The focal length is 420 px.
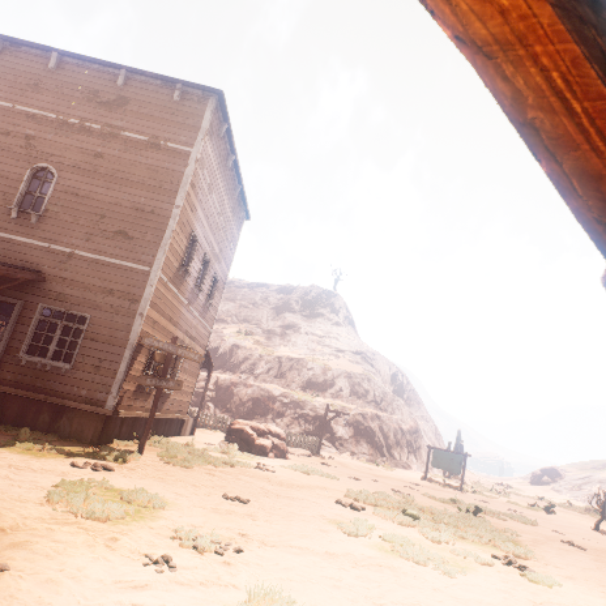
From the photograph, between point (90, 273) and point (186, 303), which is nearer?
point (90, 273)

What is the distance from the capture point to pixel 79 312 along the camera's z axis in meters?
11.9

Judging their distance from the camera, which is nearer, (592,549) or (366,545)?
(366,545)

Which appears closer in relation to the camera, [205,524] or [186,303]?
[205,524]

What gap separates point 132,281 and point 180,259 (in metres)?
2.12

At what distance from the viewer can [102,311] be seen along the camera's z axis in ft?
39.3

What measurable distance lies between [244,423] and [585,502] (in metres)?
33.2

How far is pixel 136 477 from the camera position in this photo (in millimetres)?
8642

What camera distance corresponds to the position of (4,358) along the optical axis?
11.6m

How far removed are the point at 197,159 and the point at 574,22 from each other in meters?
14.1

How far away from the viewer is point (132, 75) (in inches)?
556

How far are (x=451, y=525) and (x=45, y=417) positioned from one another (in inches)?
437

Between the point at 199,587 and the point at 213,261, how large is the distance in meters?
14.6

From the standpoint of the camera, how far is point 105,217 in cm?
1278

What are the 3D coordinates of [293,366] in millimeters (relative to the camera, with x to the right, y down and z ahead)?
(-748, 5600, 35695)

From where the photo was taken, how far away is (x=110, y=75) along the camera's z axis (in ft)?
46.4

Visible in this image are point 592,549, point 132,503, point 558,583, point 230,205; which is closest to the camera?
point 132,503

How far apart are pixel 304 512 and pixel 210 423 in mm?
19033

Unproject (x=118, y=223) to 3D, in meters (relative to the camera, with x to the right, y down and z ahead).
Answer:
(-5.31, -2.21, 12.71)

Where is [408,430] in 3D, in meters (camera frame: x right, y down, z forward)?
(8.46, 10.30, 32.27)

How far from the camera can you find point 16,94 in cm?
1384

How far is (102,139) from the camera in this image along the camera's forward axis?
13.5 metres

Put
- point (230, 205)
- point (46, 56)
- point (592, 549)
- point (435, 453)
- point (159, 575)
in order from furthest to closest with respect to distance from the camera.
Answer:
point (435, 453) → point (230, 205) → point (46, 56) → point (592, 549) → point (159, 575)
